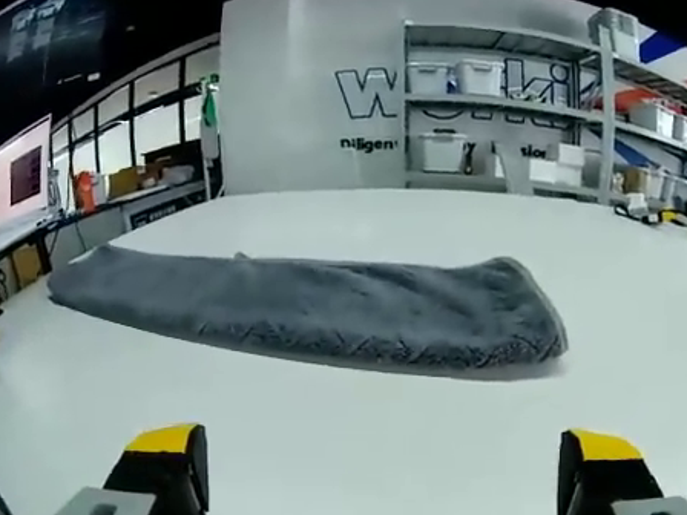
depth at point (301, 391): 0.7 feet.
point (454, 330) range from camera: 0.8 feet.
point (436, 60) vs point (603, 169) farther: Point (436, 60).
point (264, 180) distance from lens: 9.2 feet.
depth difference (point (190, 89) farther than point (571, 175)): 4.5 feet.
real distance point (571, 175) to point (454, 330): 7.5 feet.
